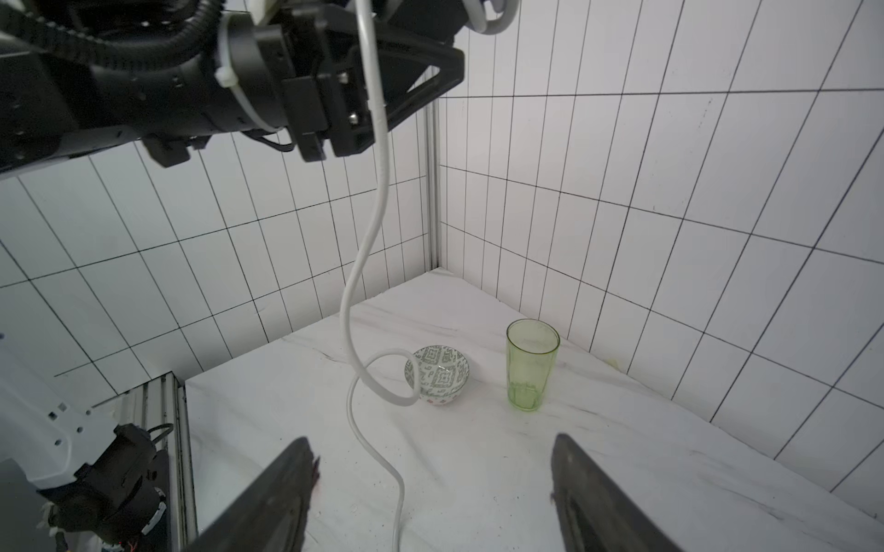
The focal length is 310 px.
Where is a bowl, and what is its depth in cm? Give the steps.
Position in the image: (437, 375)
Edges: (420, 378), (469, 369)
Size in the image = sqrt((469 - 420)^2 + (378 - 369)^2) = 50 px
True size ≈ 9.8 cm
Distance from the camera = focal length * true size / size in the image = 310 * 9.8 / 50 = 60.8 cm
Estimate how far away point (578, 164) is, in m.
0.570
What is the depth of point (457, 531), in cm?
40.0
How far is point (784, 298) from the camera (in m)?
0.411
